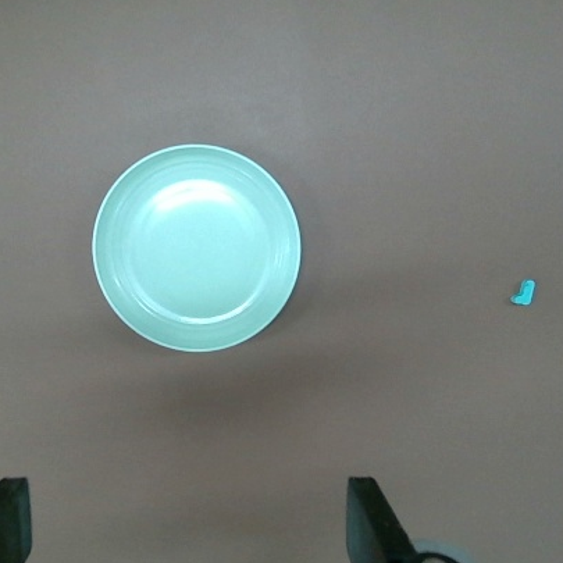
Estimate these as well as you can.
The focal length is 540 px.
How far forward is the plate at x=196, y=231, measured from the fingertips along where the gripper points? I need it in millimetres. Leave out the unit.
368
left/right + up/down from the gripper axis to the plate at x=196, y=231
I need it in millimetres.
left: 17, up: 83
